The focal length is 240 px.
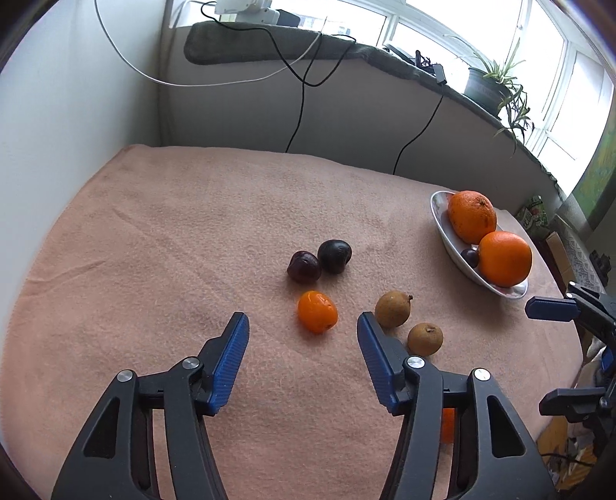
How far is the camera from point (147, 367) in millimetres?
105

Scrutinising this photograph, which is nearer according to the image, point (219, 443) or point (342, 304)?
point (219, 443)

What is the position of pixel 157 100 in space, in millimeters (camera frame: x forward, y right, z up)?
(310, -274, 293)

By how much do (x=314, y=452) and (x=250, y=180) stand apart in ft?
0.817

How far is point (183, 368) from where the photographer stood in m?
0.072

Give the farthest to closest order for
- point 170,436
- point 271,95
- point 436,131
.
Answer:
point 436,131, point 271,95, point 170,436

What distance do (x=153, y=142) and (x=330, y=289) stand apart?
424 millimetres

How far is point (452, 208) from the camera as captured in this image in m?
0.250

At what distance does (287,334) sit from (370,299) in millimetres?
72

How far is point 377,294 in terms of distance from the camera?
0.182 meters

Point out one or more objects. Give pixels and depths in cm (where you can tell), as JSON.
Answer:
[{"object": "windowsill", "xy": [293, 49]}, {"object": "small orange fruit", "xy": [317, 311], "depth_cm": 14.3}, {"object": "potted plant", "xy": [488, 87]}]

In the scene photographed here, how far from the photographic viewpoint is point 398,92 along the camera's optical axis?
0.350m

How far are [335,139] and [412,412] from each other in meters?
0.460

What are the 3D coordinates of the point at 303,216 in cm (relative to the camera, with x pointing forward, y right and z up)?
(22.2, 0.0, 3.7)

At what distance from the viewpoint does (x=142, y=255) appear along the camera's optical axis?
0.153m

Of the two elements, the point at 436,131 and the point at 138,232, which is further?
the point at 436,131

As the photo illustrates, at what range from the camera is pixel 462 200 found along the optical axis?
237mm

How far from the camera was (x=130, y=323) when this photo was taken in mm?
119
